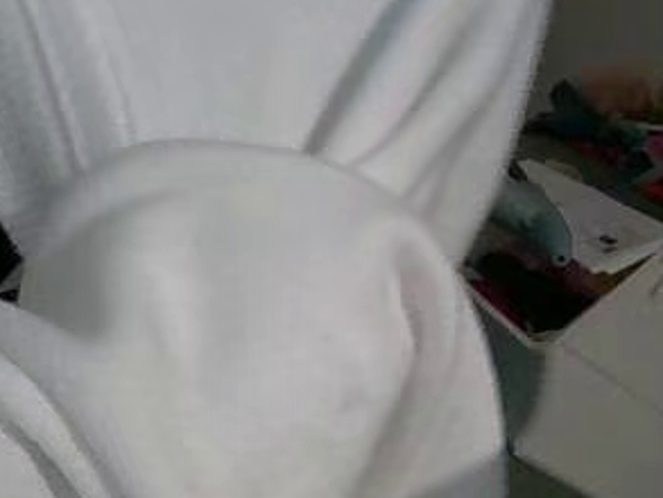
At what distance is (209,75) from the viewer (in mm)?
117

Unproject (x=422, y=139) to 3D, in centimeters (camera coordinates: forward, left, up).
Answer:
(13.6, -1.3, 1.6)

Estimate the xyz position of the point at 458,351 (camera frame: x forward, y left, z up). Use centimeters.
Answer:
(10.5, -1.5, -1.2)

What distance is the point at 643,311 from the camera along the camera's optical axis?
3.153ft

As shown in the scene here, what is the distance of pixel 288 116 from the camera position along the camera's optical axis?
0.113 meters

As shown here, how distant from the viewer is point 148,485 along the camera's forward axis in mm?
80

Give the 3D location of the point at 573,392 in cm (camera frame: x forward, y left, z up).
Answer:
(97.9, -26.3, -15.7)

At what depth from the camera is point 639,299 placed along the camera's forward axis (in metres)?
0.956

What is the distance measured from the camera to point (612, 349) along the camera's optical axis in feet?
3.184

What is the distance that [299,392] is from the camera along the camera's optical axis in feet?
0.295

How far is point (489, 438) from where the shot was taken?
105 millimetres

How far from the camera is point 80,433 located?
0.254 feet
